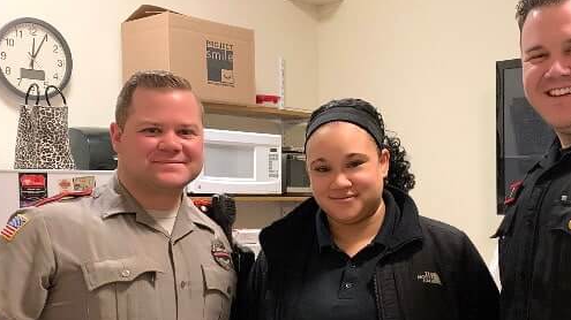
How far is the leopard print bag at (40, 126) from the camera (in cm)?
307.6
